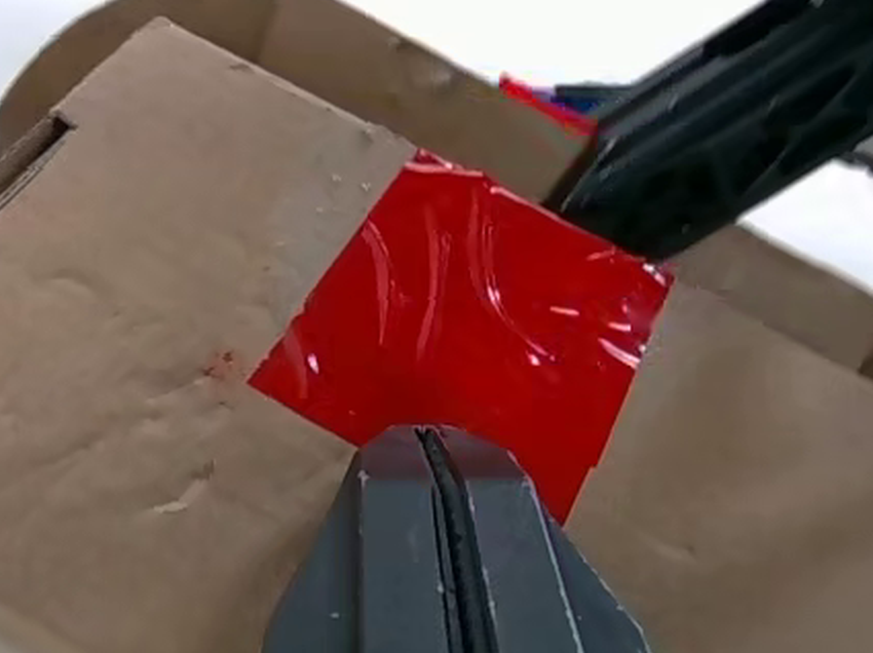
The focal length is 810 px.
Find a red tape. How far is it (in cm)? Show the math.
Location: (465, 327)
Edge pixels: (333, 265), (618, 415)
Size in the image = √((618 - 333)² + (415 - 265)²) = 322 px
True size ≈ 4.6 cm
Distance = focal length × true size / size in the image = 810 × 4.6 / 322 = 11.6 cm
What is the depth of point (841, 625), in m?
0.107
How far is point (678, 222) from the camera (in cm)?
15.4
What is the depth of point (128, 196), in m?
0.116
